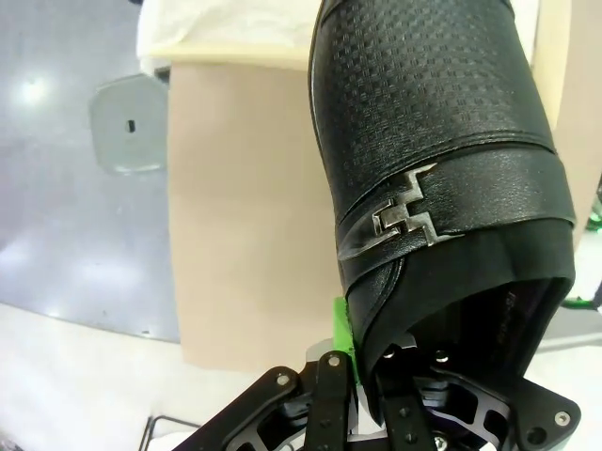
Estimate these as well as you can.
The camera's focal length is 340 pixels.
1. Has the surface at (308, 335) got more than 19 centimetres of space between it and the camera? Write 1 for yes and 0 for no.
1
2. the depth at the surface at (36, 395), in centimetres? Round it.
192 centimetres
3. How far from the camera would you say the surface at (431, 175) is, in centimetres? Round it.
9 centimetres
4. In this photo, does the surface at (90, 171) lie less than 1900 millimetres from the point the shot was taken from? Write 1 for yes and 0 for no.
1
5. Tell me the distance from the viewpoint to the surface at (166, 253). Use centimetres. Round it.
141 centimetres
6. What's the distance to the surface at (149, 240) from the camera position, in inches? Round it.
54 inches
